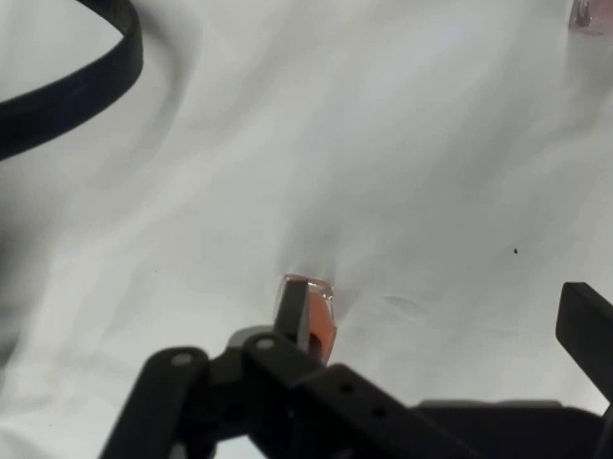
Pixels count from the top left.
Depth to the orange bottle seen at (x=323, y=316), please. Answer in a sentence.
Answer: Its depth is about 8.9 inches.
What's the range from the camera to the spot at (x=391, y=76)? Tell me briefly.
Answer: About 8.3 inches.
does the spot at (x=245, y=243) sit further than 20 inches away from the lens
Answer: no
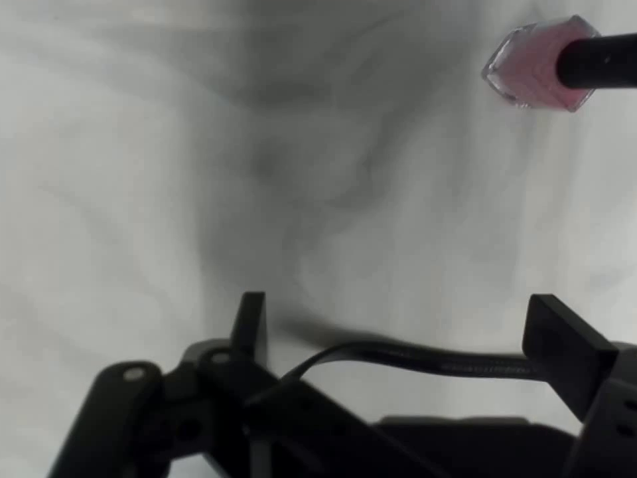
Depth to the pink bottle seen at (x=534, y=62), please. Answer in a sentence.
Answer: Its depth is about 7.6 inches.
What's the range from the camera to the spot at (x=408, y=34)? Tell me briefly.
Answer: About 8.6 inches.
does the black strap seen at (x=442, y=361) sit further than 20 inches away from the lens
Answer: no
